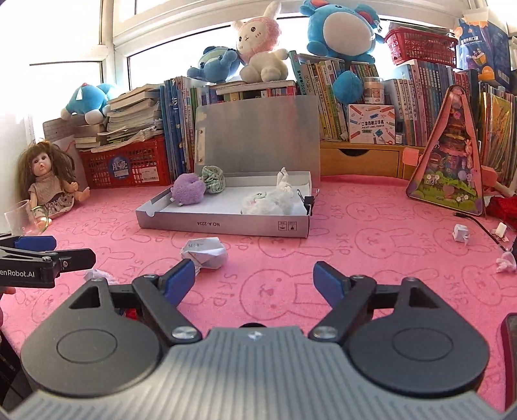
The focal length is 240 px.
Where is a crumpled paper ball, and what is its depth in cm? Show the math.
Pixel: (205, 250)
Endpoints: (185, 258), (226, 249)
Apparent span = √((226 - 185)² + (258 - 249)²) = 42 px
Actual span ≈ 5.2 cm
Distance = focal length · actual span / apparent span = 240 · 5.2 / 42 = 29.7 cm
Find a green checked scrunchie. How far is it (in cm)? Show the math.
Pixel: (213, 178)
Endpoints: (209, 165), (217, 193)
Apparent span = √((217 - 209)² + (193 - 165)²) = 29 px
Actual span ≈ 6.6 cm
Distance = focal length · actual span / apparent span = 240 · 6.6 / 29 = 54.6 cm
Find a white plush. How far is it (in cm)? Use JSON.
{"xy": [265, 202], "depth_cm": 37.8}
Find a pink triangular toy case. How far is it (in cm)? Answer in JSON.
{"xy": [452, 162], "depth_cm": 35.2}
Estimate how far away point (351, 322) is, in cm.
6.1
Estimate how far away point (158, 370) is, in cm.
4.1
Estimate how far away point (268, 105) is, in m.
0.551
